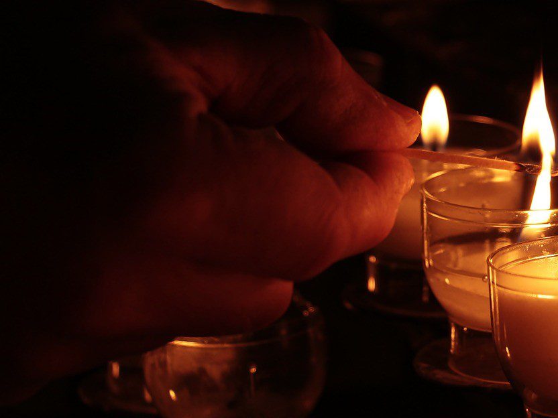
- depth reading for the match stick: 386 millimeters.
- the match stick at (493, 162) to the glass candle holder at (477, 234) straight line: 35 millimeters.
